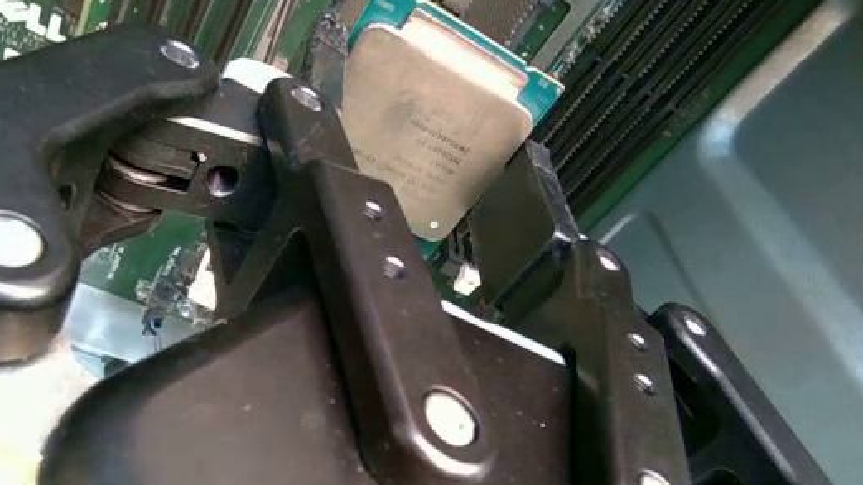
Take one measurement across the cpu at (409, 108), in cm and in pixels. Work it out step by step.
True span ~ 3.9 cm
Edge pixels: (344, 65), (501, 168)
Span in pixels = sqrt((501 - 344)**2 + (168 - 65)**2) = 188 px
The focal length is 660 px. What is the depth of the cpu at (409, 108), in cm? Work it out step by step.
Distance = focal length * true span / span in pixels = 660 * 3.9 / 188 = 13.7 cm
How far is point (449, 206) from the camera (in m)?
0.144
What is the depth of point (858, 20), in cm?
17.2
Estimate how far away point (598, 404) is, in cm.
7.8
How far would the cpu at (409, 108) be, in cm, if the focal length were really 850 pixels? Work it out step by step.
Distance = focal length * true span / span in pixels = 850 * 3.9 / 188 = 17.6 cm
